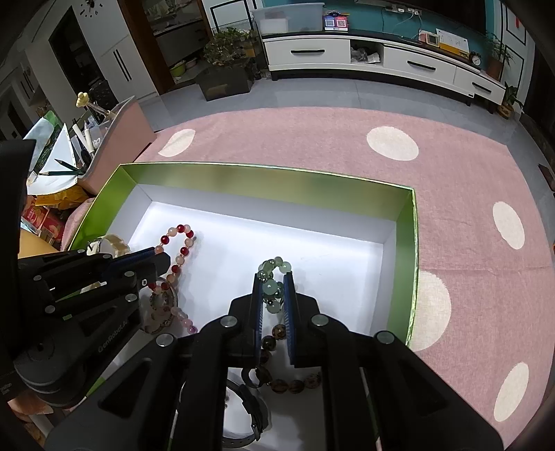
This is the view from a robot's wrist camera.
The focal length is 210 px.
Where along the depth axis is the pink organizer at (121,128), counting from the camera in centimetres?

27.1 cm

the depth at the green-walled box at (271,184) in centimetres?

14.5 cm

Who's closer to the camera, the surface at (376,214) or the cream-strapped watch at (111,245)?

the surface at (376,214)

